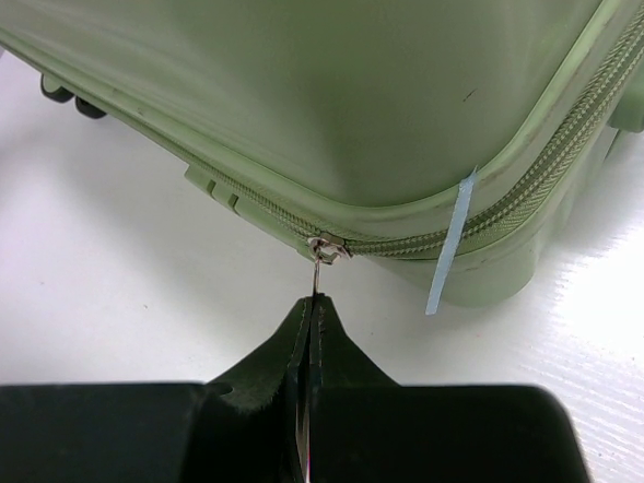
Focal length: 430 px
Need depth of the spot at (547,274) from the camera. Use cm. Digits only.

21.6

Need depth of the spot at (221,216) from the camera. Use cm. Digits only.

32.4

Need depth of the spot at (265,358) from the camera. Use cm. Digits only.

9.3

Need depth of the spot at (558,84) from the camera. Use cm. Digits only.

10.2

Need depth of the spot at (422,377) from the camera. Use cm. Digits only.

22.5

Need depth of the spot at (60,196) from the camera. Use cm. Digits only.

42.5

